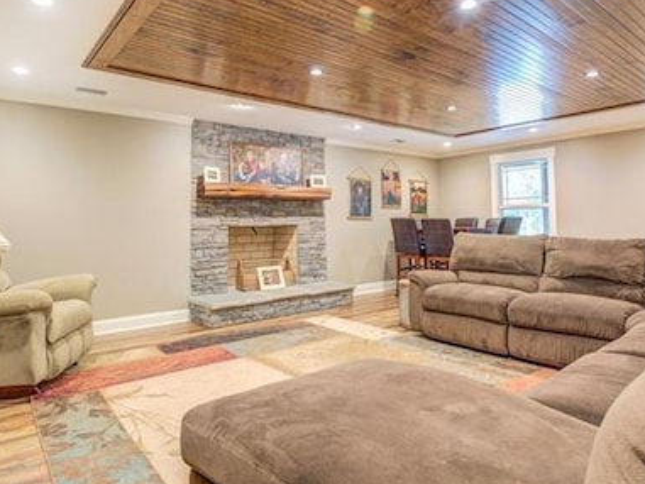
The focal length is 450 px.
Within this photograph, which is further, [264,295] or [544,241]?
[264,295]

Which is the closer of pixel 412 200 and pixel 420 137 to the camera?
pixel 420 137

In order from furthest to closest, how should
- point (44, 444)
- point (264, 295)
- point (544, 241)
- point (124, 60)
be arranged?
point (264, 295) > point (544, 241) > point (124, 60) > point (44, 444)

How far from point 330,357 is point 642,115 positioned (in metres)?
4.76

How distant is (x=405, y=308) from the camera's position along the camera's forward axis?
15.0 ft

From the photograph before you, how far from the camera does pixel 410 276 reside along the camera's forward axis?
4.48m

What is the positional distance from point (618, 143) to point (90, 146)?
6.37 metres

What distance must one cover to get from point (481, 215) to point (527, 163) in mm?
1095

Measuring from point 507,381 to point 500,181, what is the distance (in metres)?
4.82

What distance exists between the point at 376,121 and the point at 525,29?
2.63 meters

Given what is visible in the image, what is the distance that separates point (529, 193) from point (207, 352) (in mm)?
5407

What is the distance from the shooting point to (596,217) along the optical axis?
6098 mm

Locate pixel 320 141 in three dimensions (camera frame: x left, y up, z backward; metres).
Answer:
(0.01, 1.45, -6.33)

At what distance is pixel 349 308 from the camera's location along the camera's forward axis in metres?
5.73

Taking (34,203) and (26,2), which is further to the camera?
(34,203)

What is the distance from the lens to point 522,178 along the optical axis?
7.02 metres

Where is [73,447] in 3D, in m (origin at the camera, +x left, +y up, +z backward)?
(1.21, -0.99, -2.36)

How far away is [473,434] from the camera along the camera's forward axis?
1.20 metres

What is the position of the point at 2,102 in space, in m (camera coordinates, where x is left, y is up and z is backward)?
(2.88, 1.28, -4.09)

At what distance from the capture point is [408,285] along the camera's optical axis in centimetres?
449

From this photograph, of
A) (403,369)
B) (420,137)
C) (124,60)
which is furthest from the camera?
(420,137)

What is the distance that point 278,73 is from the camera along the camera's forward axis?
3.64 m

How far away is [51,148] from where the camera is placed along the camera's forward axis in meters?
4.32
